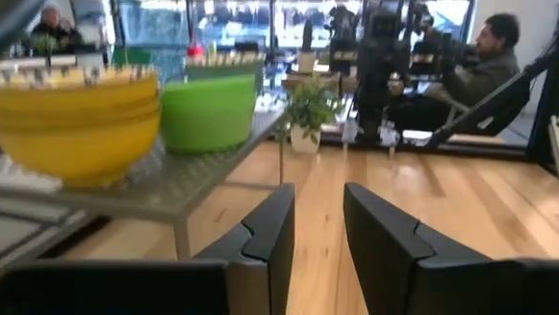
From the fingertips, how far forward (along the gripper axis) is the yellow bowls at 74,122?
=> About 9.4 cm.
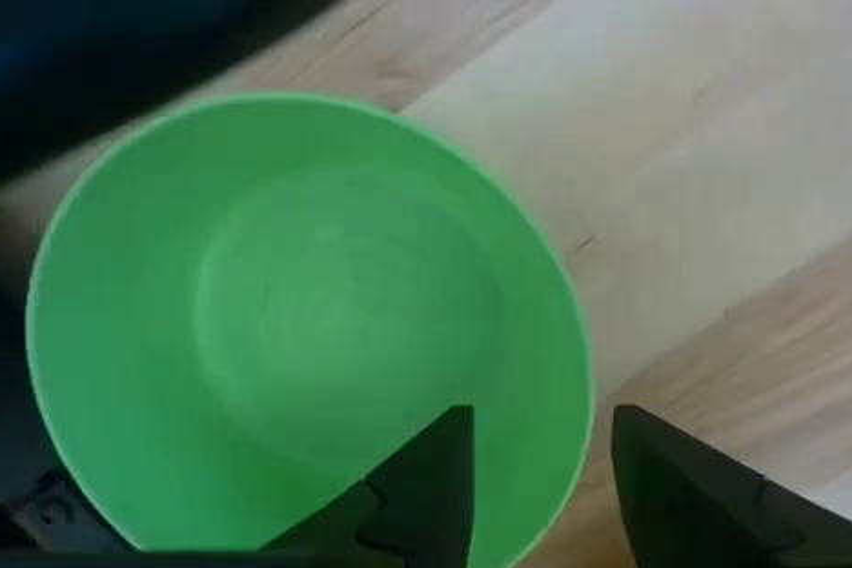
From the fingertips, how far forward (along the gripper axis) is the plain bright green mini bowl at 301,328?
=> About 5.7 cm.
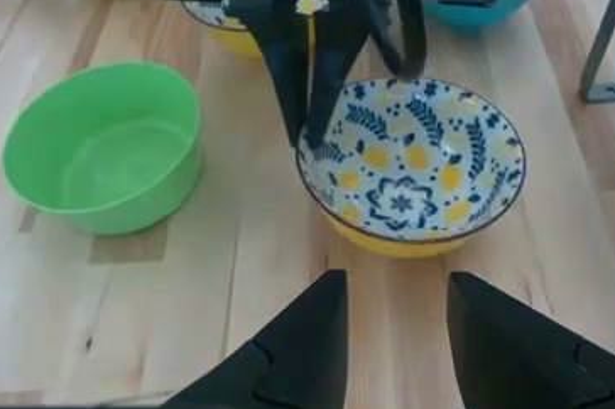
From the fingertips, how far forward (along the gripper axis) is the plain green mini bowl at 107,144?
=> About 27.1 cm.
